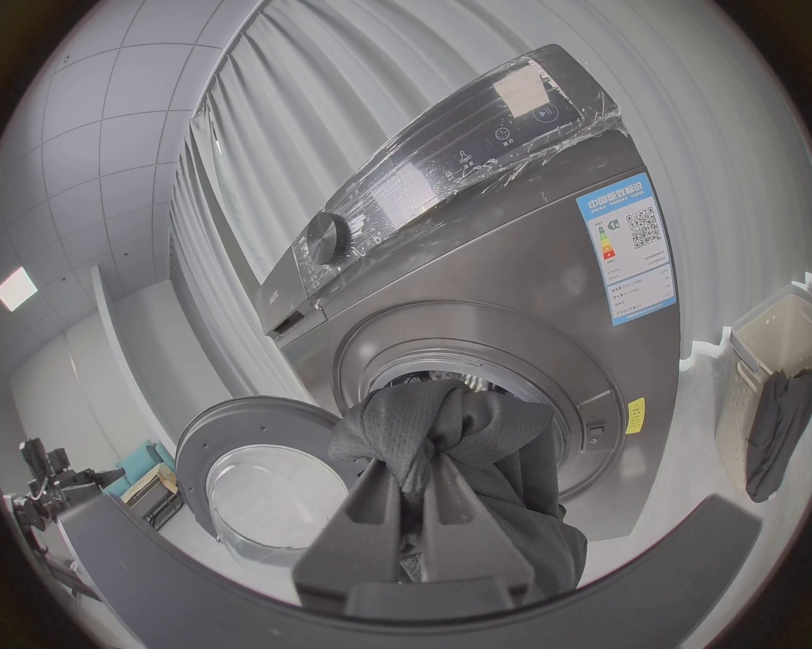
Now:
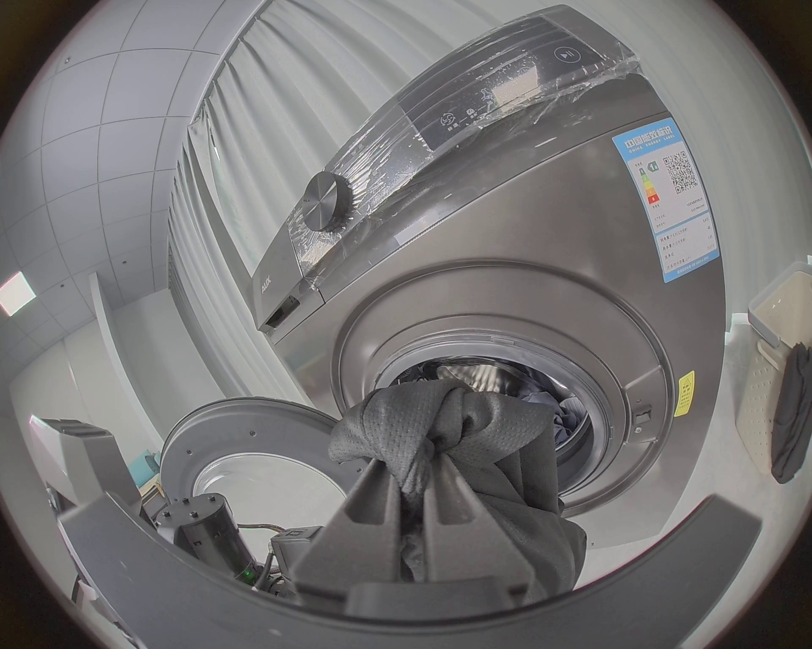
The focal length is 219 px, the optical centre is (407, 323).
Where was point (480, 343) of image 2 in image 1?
[454, 362]
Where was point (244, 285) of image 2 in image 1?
[247, 283]
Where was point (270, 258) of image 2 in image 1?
[277, 275]
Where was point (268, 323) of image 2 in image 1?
[275, 330]
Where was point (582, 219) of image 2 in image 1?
[540, 271]
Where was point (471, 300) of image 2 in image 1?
[447, 328]
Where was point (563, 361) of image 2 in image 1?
[522, 381]
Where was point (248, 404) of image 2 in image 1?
[259, 403]
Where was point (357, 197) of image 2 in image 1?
[353, 238]
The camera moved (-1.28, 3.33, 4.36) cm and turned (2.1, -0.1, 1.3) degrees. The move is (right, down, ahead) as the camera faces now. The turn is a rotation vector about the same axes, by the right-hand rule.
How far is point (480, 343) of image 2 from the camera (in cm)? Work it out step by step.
In image 1: (454, 362)
Lens distortion: small
With the camera's turn undone = (454, 362) rotated by (-2.1, 0.1, -1.3) degrees = (456, 369)
Disparity in y = 369 − 343 = 26 px
Pixels from centre = 369 − 323 = 46 px
Depth = (focal length × move down − pixels from centre × move ahead) / disparity = (219 × 3.33 − 46 × 4.36) / 26 = (729.27 − 200.56) / 26 = 528.71 / 26 = 20.3 cm
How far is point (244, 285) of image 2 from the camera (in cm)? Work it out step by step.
In image 1: (247, 283)
Lens distortion: too large to triangulate
Estimated depth ≈ 119.9 cm
